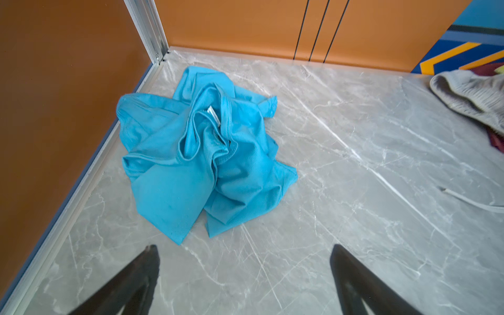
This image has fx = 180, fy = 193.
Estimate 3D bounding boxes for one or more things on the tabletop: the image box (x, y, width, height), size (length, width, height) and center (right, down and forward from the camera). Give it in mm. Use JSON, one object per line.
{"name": "blue cloth garment", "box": [117, 67, 180, 178], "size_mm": [243, 236, 94], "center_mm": [-66, -37, 245]}

